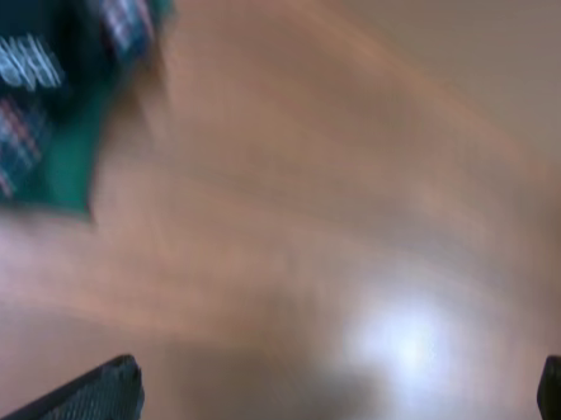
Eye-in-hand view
gripper-frame in-plane TCP move to the garment at [42, 52]: Left: 6.9 inches, up: 2.4 inches.
forward reach from the fingertips to the garment at [42, 52]: 7.3 inches.
